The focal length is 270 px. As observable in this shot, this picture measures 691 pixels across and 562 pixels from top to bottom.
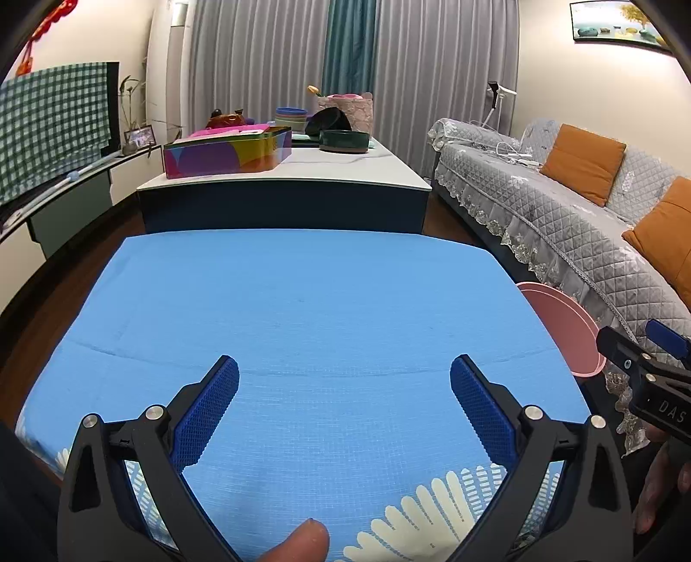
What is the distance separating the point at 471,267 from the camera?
0.42 meters

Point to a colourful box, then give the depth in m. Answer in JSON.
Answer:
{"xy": [229, 151], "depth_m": 0.411}

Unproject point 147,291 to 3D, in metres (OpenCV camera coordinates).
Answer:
(-0.287, 0.013, 0.306)

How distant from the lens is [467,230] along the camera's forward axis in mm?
1338

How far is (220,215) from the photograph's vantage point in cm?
44.7

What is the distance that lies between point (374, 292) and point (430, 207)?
1.40 meters

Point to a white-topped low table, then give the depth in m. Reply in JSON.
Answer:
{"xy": [302, 173], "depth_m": 0.443}

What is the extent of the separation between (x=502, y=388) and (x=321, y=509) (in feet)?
0.52

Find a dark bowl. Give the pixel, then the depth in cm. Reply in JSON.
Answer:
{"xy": [344, 140], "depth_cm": 65.3}

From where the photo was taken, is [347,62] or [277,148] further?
[347,62]

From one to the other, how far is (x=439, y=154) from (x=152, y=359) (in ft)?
6.09

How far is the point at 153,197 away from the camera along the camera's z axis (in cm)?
41.1

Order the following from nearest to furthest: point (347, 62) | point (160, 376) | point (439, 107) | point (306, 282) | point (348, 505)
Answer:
point (348, 505), point (160, 376), point (306, 282), point (347, 62), point (439, 107)

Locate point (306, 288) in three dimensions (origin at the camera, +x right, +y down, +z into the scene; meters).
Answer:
(-0.050, 0.009, 0.341)

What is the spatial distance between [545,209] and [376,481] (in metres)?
0.90

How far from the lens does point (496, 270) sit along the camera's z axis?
418 mm

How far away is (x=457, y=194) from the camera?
1347 mm

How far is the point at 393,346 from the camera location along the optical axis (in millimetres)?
275

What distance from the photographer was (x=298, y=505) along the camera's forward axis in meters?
0.14
